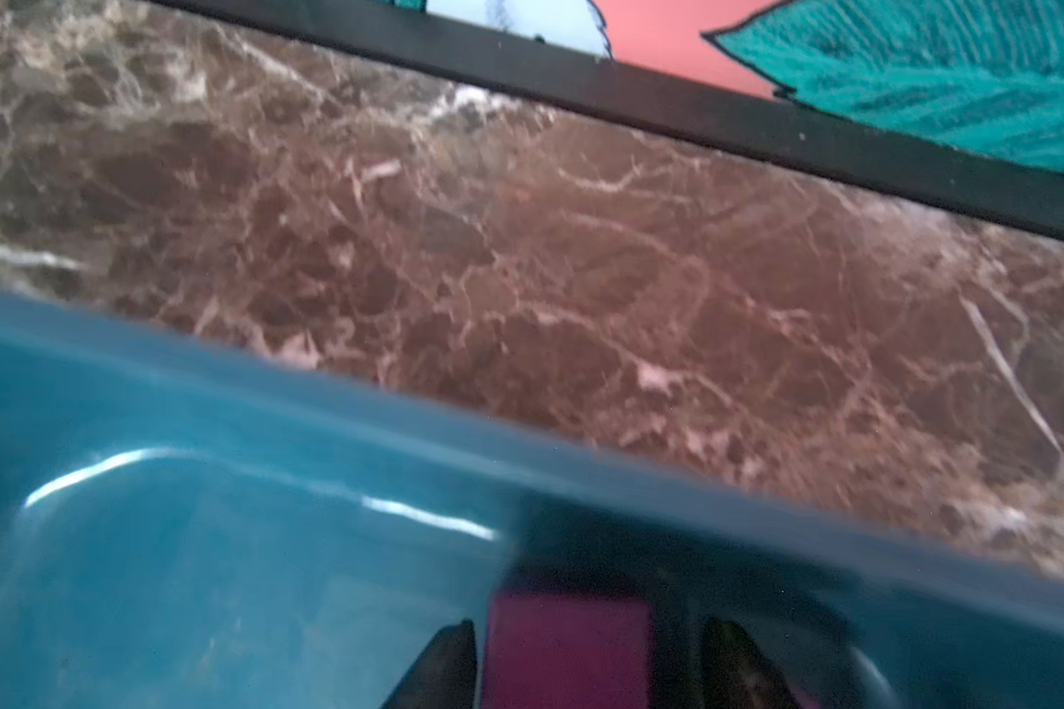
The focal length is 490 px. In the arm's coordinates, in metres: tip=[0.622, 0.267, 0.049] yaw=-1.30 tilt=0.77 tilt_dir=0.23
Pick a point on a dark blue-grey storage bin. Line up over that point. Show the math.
Dark blue-grey storage bin: at (195, 536)
Going straight down, the gripper lands at: (584, 653)
Error right in the picture: about -0.091 m
Error up in the picture: about 0.020 m
Picture right, in the arm's axes = (cos(yaw), sin(yaw)) = (cos(-1.30), sin(-1.30)) = (0.267, -0.964)
Picture up, in the arm's axes = (-sin(yaw), cos(yaw)) = (0.964, 0.267)
Move = error right * picture right + error up * picture up = -0.091 * (0.267, -0.964) + 0.020 * (0.964, 0.267) = (-0.005, 0.093) m
New position = tip + move = (0.622, 0.267) + (-0.005, 0.093) = (0.617, 0.360) m
Distance to move = sqrt((-0.005)^2 + 0.093^2) = 0.093 m
Already lined up (within 0.02 m)? 0.093 >= 0.02, so no
